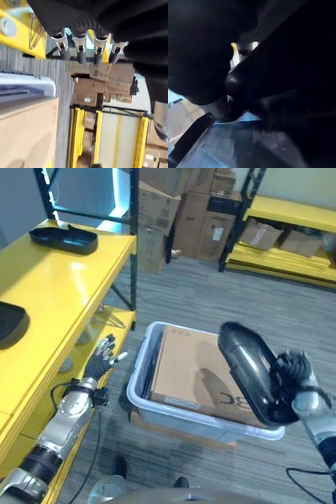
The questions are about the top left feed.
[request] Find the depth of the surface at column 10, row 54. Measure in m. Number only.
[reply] 0.782
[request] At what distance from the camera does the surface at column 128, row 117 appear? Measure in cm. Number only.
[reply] 200.4
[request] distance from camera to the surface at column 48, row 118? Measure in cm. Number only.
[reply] 43.7
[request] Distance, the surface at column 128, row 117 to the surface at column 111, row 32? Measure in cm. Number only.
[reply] 221.6
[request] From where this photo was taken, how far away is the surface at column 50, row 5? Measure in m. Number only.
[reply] 0.066
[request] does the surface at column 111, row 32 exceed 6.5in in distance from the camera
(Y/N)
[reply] N
